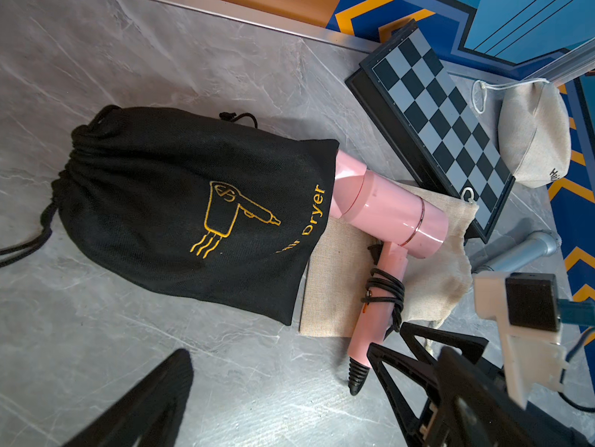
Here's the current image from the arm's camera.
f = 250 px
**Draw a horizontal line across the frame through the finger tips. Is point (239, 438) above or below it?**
Below.

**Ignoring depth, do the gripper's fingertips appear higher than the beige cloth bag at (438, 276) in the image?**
No.

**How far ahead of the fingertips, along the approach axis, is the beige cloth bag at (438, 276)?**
0.226 m.

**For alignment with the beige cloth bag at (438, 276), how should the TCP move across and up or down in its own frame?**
Right by 0.179 m; down by 0.145 m.

